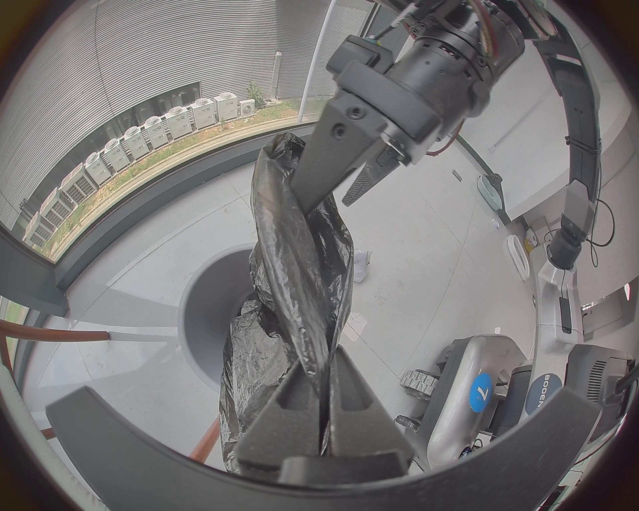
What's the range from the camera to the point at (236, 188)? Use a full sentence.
The picture puts the point at (236, 188) at a depth of 0.544 meters.
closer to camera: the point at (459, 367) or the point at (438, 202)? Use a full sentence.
In this photo, of the point at (459, 367) and the point at (438, 202), the one closer to the camera is the point at (459, 367).
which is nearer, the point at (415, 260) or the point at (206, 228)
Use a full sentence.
Looking at the point at (415, 260) and the point at (206, 228), the camera sits closer to the point at (206, 228).
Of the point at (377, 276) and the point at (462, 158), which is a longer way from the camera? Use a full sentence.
In terms of distance to the camera, between the point at (377, 276) and the point at (462, 158) the larger belongs to the point at (462, 158).
